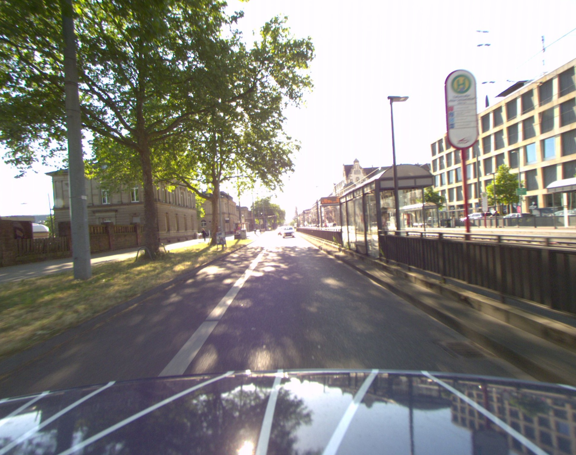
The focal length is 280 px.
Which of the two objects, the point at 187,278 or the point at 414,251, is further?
the point at 187,278

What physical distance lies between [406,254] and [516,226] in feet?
69.9

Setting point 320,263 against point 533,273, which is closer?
point 533,273

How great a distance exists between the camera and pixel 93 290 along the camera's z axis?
7632 millimetres

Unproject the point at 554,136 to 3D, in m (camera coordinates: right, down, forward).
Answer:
(34.84, -11.85, 37.92)

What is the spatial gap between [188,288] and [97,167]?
22.2 m

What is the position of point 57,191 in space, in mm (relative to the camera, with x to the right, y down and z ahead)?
(-28551, -4454, 33864)

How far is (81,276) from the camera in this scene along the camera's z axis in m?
9.10

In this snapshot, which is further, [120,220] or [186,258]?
[120,220]

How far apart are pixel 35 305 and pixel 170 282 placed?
2956 millimetres

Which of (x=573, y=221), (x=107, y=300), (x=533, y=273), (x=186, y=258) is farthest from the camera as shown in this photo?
(x=573, y=221)

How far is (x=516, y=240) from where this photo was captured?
15.8m

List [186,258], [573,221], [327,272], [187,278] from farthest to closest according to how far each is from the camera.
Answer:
1. [573,221]
2. [186,258]
3. [327,272]
4. [187,278]

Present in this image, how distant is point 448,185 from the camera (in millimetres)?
60938

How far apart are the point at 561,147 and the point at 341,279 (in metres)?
45.3

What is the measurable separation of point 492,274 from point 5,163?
21121 mm

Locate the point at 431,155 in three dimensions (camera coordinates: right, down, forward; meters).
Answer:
(33.66, -16.98, 67.04)

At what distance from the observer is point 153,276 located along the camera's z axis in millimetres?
9549

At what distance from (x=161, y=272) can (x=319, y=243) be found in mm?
13795

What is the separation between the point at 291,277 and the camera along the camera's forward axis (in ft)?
29.6

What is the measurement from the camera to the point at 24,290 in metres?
8.50

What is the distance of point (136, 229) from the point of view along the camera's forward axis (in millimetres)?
28724

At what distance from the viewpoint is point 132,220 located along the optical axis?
34057 mm
